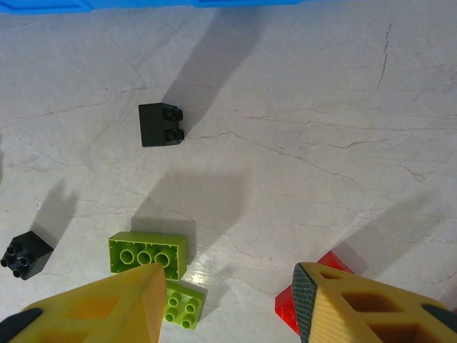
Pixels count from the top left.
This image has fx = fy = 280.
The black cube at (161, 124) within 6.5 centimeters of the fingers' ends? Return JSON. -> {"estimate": false}
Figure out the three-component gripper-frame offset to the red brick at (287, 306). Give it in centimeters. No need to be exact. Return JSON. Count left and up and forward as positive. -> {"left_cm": -5, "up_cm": -12, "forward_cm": 8}
